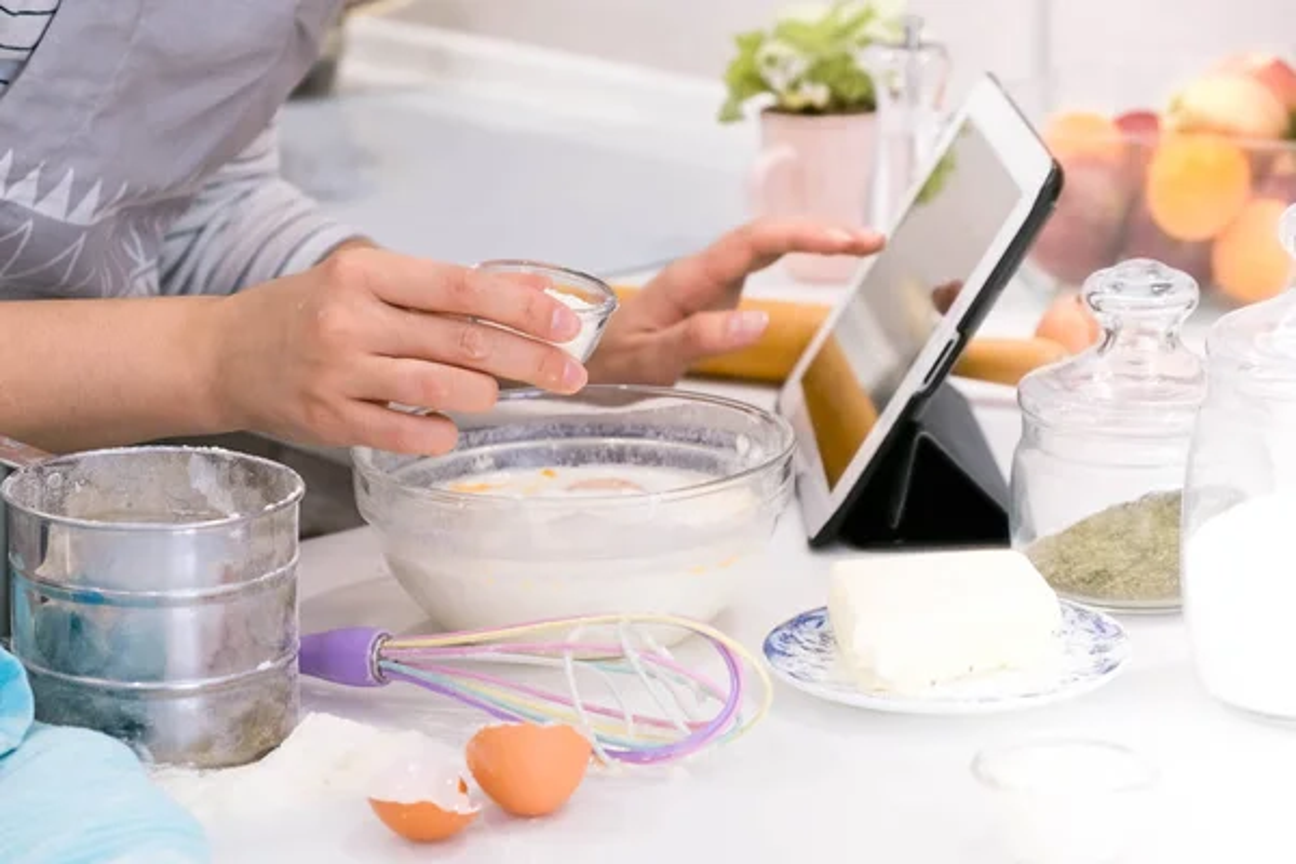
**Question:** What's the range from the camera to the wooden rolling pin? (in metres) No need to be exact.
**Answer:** Approximately 1.7m.

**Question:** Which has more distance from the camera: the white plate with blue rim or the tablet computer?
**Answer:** The tablet computer lies farther out.

